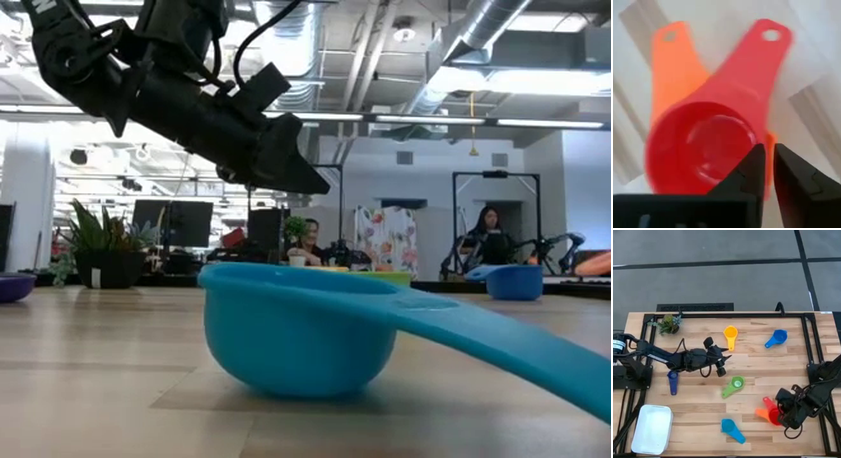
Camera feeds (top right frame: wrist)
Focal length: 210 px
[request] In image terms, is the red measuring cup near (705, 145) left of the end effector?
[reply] Yes
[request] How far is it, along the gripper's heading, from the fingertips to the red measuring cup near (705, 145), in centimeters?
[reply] ~5.2 cm
